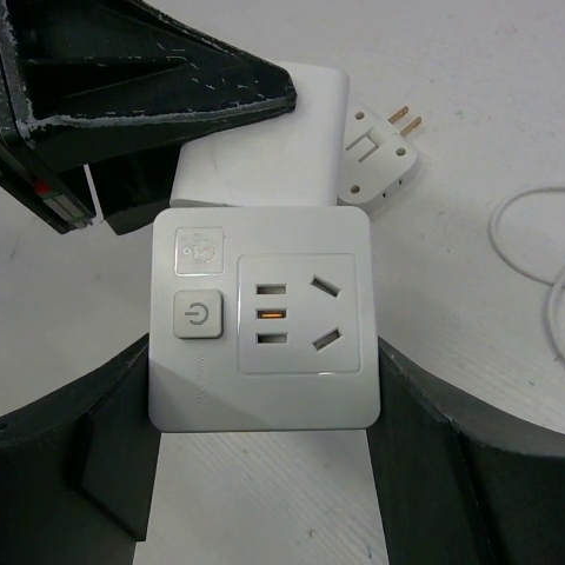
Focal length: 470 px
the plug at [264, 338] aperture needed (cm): 6
